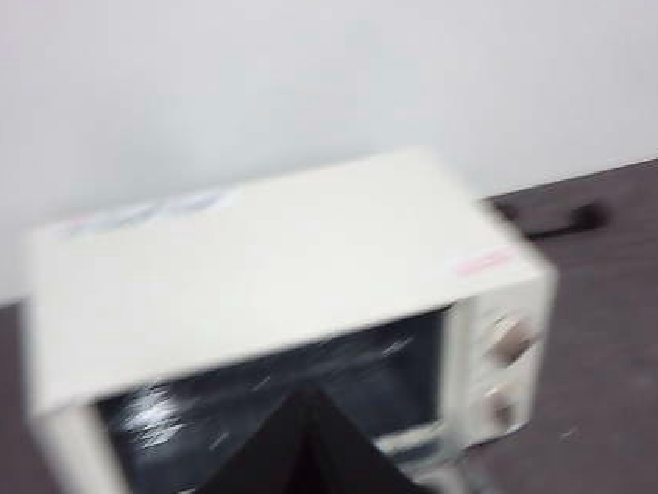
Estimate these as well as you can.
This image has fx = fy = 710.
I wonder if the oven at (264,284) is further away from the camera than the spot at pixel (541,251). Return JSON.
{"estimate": false}
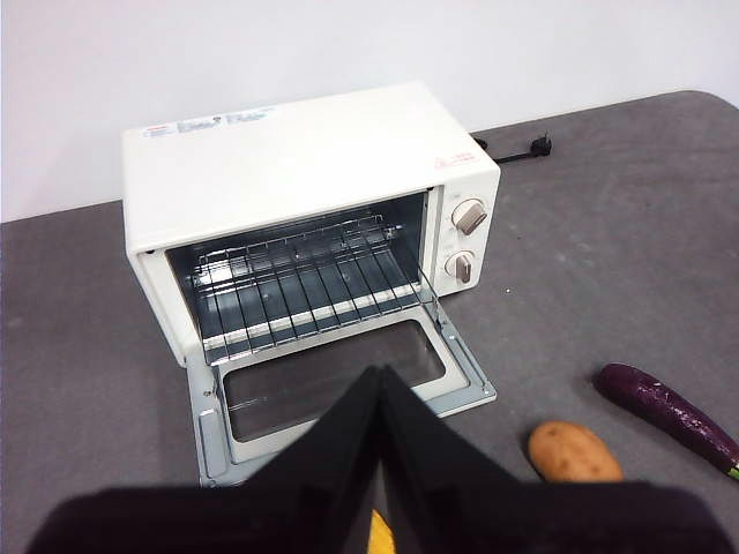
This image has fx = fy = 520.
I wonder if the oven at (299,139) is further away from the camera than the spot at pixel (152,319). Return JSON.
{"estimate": false}
